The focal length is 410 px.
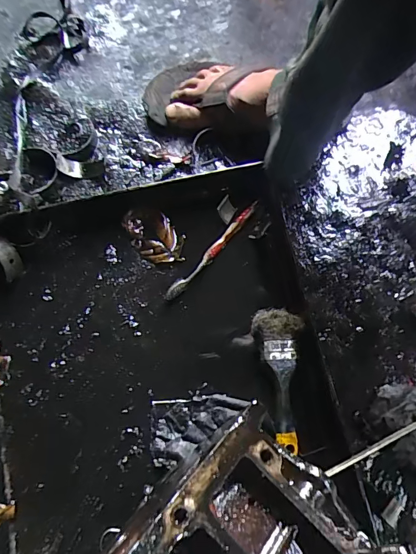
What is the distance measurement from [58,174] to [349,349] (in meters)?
0.427

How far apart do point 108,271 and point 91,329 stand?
73 millimetres

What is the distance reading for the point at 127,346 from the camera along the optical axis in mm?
479

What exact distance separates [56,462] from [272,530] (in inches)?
11.30

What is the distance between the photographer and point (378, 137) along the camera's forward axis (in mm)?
574

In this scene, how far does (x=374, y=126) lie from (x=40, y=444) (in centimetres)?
58.8

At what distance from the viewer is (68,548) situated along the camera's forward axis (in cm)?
42.4

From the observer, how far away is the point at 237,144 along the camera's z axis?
1.834 ft

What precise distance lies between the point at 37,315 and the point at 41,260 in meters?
0.068

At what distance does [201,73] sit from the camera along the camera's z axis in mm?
564

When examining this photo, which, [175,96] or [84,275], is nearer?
[84,275]

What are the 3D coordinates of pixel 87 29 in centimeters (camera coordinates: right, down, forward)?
(-18.3, -37.7, 63.2)

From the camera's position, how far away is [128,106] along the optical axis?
0.589m

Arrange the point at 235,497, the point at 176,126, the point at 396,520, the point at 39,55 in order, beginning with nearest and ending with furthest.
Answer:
1. the point at 235,497
2. the point at 396,520
3. the point at 176,126
4. the point at 39,55

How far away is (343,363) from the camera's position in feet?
1.598

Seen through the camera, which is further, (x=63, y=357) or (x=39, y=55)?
(x=39, y=55)

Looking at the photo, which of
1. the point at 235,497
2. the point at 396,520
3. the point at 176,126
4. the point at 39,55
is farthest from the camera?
the point at 39,55

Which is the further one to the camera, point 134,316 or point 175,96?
point 175,96

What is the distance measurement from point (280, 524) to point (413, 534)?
0.279 meters

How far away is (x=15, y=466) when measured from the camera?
1.457ft

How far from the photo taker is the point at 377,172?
1.827 feet

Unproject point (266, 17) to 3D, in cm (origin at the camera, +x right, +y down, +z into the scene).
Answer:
(8.9, -39.5, 63.0)

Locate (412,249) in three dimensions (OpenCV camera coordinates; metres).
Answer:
(0.257, -0.034, 0.522)
